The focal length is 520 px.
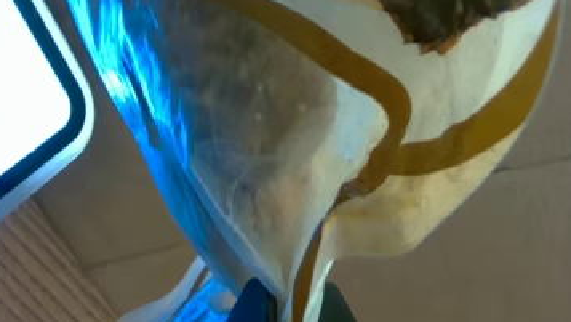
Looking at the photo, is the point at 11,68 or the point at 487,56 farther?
the point at 11,68

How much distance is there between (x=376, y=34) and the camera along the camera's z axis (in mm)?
71

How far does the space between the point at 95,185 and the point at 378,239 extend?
0.784 ft

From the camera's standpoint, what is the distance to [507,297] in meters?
0.309

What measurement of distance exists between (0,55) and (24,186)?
45 mm

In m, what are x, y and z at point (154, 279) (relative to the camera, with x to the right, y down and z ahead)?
(-0.080, 0.072, 0.329)

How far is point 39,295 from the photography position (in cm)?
27.6

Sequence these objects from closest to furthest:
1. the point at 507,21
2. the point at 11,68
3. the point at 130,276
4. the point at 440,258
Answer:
the point at 507,21 → the point at 11,68 → the point at 440,258 → the point at 130,276

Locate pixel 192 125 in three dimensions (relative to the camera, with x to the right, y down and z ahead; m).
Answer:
(-0.014, -0.006, 0.080)

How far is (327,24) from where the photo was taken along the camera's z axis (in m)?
0.071

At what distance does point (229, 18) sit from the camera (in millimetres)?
73

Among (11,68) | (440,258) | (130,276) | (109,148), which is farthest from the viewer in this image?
(130,276)

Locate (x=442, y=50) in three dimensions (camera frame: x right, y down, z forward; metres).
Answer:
(0.022, -0.016, 0.071)

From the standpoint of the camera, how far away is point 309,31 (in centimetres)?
7.1

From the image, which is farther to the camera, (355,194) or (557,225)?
(557,225)

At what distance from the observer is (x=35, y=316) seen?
272 mm

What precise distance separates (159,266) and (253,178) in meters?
0.260

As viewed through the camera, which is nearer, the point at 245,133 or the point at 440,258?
the point at 245,133

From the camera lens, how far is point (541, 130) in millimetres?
248

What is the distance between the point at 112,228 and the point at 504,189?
21.9 centimetres

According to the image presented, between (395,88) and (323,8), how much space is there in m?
0.015

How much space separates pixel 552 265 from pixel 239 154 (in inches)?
10.76

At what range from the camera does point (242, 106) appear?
0.076m
